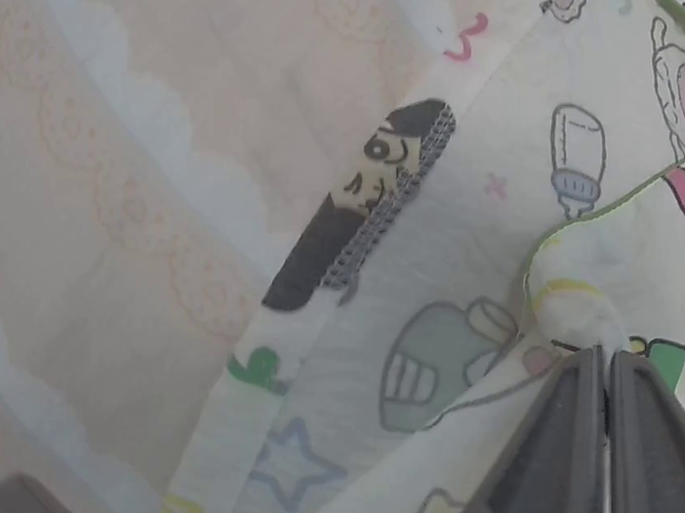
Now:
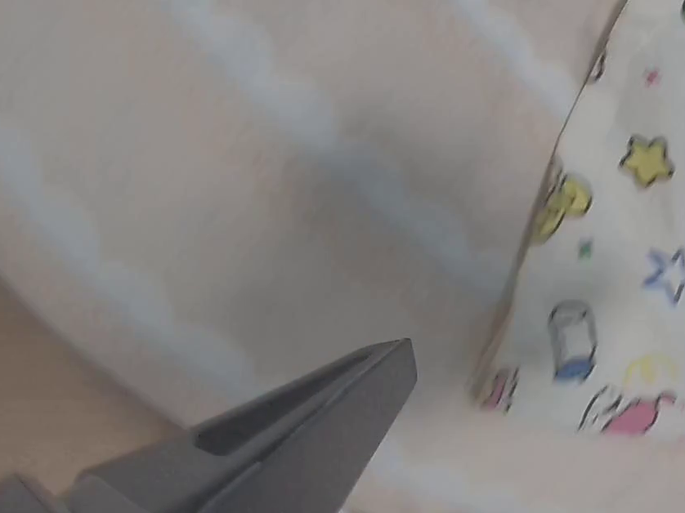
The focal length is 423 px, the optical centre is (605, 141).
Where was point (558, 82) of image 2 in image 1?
[212, 187]
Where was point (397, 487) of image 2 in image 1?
out of view
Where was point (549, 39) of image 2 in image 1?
[207, 112]
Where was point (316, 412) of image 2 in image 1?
on the gripper
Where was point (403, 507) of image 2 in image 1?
out of view
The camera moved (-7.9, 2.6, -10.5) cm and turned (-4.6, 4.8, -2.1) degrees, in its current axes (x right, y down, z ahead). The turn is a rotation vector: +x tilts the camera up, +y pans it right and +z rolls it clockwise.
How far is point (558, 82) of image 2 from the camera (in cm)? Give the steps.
Same point in image 1: (212, 187)
Lens distortion: too large to triangulate
Estimated depth ≈ 17.4 cm
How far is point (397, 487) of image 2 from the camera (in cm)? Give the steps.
Same point in image 1: out of view, so can't triangulate
Estimated depth ≈ 11.2 cm
